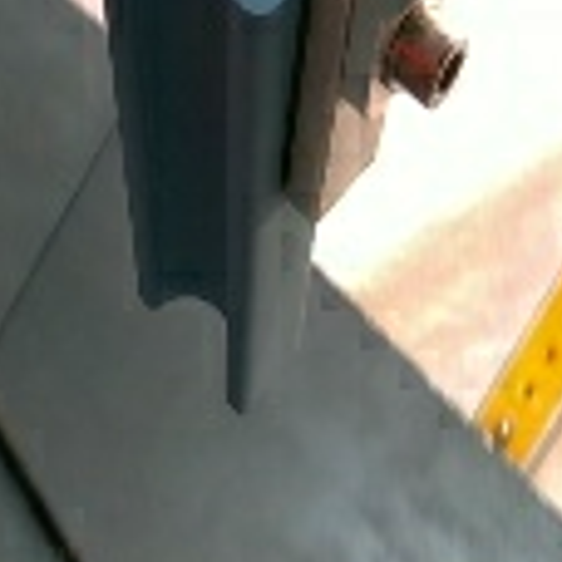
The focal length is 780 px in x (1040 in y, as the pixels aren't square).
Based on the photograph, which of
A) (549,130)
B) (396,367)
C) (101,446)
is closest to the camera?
(101,446)

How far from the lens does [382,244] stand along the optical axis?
0.55m

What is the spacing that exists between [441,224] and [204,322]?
0.614 ft

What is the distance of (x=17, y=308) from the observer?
431mm

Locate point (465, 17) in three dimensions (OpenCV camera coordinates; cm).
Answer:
(12.9, -14.0, 55.7)

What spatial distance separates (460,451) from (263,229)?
30.8cm

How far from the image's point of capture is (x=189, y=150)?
0.527 feet

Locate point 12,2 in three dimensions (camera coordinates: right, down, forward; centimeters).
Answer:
(-16.2, -12.6, 44.6)

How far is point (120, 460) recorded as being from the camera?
0.39m

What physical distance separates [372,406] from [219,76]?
30.3 centimetres

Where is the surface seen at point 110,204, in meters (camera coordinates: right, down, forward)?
(-0.109, -0.037, 0.486)

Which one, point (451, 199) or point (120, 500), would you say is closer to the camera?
point (120, 500)

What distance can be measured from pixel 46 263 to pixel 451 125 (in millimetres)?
284

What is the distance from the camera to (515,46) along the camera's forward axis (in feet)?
1.78

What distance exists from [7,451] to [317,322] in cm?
18.2

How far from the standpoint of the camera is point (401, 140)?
557 mm

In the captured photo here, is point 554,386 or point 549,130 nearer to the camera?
point 554,386

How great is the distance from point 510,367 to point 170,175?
0.36m

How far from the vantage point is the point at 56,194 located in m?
0.47

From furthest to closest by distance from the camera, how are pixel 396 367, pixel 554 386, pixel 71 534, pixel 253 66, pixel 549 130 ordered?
pixel 549 130 > pixel 554 386 > pixel 396 367 > pixel 71 534 > pixel 253 66

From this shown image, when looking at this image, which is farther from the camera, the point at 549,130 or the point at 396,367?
the point at 549,130

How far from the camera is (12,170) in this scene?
0.44 metres

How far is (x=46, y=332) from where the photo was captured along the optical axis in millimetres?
426
